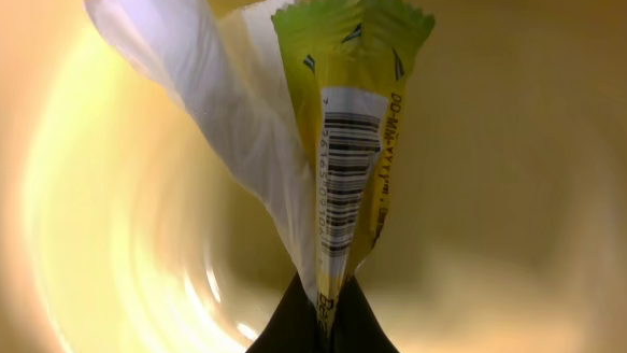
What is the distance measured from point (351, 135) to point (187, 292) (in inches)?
2.45

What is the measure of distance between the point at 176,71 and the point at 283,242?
4.7 centimetres

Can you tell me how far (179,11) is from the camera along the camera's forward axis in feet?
0.25

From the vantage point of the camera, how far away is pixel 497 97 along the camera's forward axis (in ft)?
0.28

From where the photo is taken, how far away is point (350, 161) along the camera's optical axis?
76mm

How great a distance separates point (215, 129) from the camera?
84 mm

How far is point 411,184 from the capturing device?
92 mm

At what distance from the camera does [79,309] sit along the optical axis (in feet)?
0.32

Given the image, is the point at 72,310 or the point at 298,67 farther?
the point at 72,310

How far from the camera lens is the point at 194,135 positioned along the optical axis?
0.09m

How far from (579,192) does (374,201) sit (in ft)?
0.17

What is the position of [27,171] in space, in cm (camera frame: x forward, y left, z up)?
(8.7, 7.1, 0.1)

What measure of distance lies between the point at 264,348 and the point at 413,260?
0.05 m

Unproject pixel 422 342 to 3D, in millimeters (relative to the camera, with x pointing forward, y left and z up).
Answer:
(97, -30, -46)

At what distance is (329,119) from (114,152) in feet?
0.18

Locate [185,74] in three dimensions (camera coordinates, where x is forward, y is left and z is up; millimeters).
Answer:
(81, 30, 24)

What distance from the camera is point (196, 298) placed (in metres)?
0.10

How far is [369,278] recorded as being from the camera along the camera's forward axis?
0.315ft
